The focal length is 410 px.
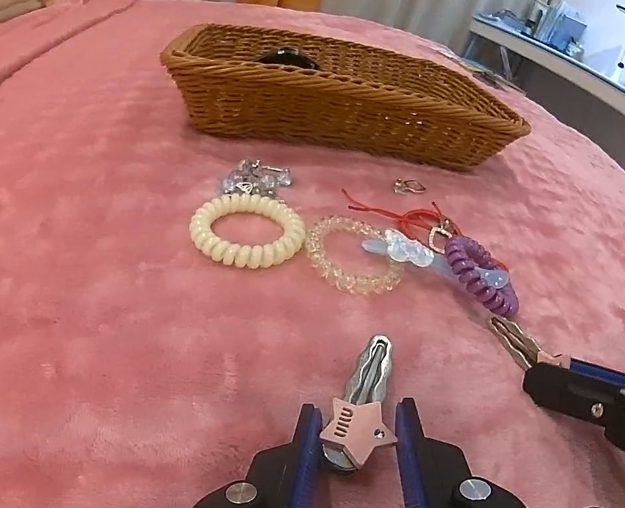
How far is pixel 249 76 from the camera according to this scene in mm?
232

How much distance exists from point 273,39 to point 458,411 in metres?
0.384

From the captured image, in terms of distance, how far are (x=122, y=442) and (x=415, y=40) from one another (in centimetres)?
144.2

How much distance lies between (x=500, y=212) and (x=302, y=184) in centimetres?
15.1

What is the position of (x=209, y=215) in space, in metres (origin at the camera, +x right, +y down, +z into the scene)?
(-0.051, -0.020, 0.196)

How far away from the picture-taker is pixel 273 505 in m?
0.070

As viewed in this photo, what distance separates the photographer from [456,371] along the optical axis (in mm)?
154

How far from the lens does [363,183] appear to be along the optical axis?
0.861 ft

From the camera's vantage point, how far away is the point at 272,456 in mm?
87

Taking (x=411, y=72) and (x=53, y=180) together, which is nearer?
(x=53, y=180)

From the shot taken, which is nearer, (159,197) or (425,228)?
(159,197)

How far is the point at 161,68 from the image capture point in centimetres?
41.2

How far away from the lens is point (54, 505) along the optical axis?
0.274 ft

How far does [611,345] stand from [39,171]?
1.206 feet

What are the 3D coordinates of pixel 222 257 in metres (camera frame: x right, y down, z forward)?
(-0.040, 0.001, 0.176)

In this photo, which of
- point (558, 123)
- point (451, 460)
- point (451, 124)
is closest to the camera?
point (451, 460)

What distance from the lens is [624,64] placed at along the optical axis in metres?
1.464

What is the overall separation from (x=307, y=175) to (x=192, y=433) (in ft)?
0.593

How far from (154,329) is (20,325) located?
0.193ft

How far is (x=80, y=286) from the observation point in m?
0.151

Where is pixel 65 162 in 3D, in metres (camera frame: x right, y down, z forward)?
(-0.161, -0.065, 0.225)

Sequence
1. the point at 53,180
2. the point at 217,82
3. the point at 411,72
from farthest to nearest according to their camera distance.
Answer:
the point at 411,72 → the point at 217,82 → the point at 53,180

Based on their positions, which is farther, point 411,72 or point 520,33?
point 520,33
